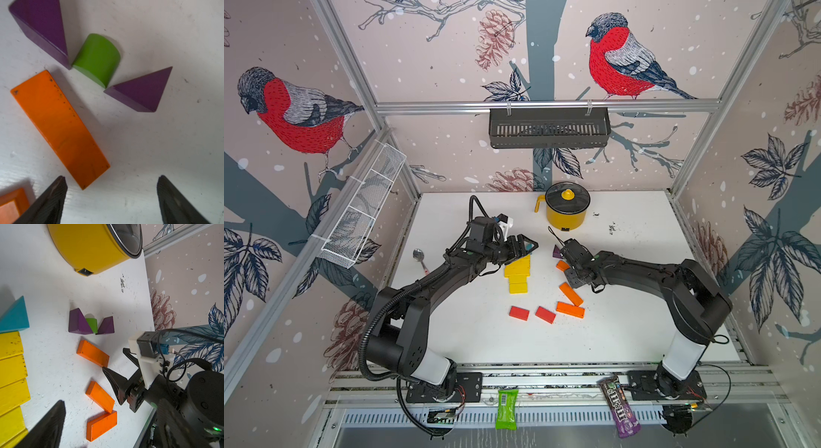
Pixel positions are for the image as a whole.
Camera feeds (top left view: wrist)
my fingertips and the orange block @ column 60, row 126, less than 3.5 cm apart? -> no
